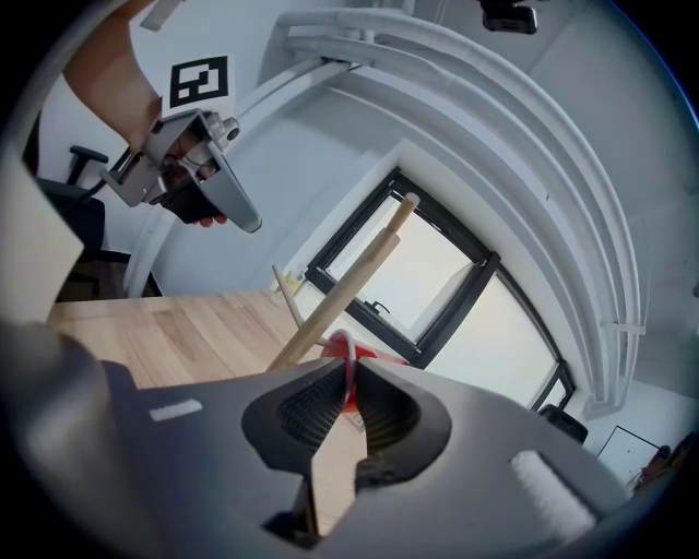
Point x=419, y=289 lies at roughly 41.1 inches from the camera.
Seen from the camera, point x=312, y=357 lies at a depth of 19.6 inches.
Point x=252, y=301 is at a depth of 20.4 inches.
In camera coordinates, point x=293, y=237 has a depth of 27.8 inches.
